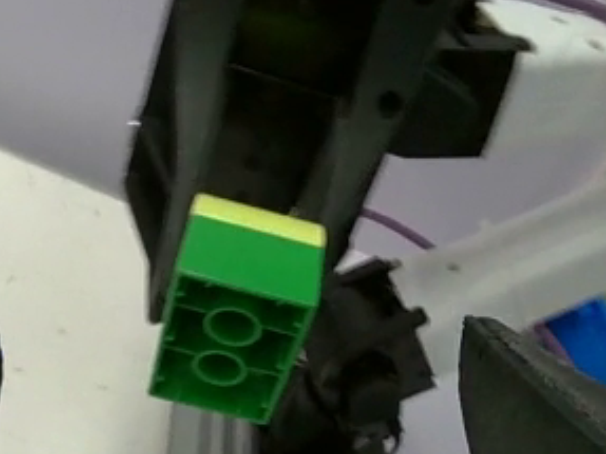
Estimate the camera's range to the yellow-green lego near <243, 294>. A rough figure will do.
7 in

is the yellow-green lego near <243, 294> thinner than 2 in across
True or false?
True

